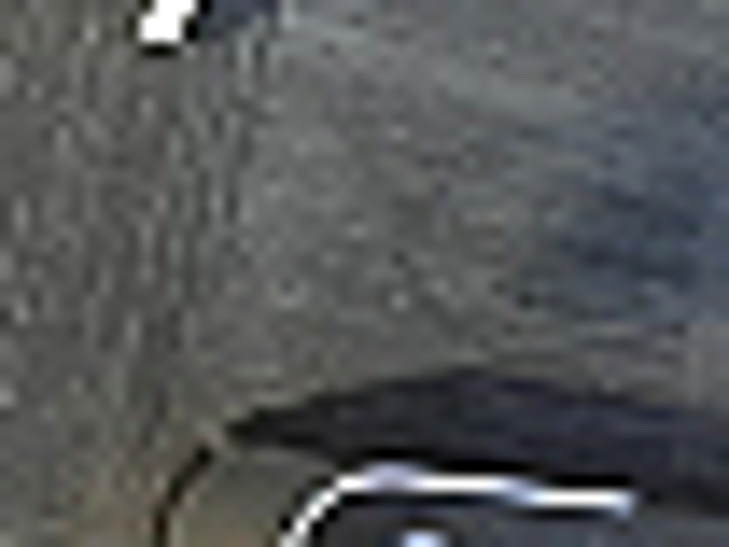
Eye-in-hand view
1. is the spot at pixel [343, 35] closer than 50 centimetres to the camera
No
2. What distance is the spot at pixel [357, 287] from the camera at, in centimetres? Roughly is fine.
81
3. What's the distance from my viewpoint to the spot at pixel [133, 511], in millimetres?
725
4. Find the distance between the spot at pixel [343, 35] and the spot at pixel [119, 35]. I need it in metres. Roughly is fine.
0.15
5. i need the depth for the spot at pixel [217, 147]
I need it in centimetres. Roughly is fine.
80
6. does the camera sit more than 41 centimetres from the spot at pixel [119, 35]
Yes
